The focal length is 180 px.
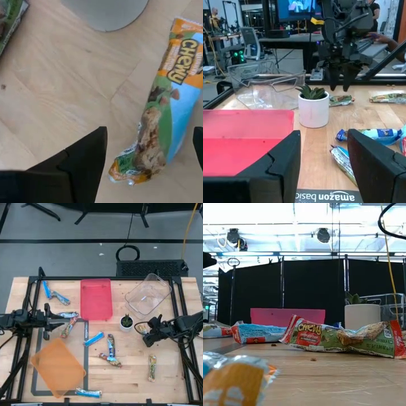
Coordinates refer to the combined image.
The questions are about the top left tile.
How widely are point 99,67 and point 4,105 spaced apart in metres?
0.123

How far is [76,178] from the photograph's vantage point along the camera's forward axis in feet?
0.210

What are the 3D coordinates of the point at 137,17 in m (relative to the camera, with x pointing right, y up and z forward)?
(0.031, 0.073, 0.156)

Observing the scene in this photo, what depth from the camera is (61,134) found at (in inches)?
7.42

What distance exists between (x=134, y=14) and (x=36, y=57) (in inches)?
4.48

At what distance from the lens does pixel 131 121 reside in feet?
0.508

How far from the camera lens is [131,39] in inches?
6.19

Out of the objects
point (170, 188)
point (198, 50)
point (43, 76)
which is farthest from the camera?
point (43, 76)

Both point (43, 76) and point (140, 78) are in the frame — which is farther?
point (43, 76)

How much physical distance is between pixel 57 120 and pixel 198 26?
15.1 centimetres

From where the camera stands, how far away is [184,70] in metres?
0.120

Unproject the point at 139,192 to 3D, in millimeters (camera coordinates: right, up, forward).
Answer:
(32, -77, 149)

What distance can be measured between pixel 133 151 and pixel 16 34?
0.603ft

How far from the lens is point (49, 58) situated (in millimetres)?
199

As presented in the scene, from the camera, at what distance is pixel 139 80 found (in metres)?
0.153

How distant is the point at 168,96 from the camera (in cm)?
12.0

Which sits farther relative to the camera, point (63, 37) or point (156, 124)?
point (63, 37)
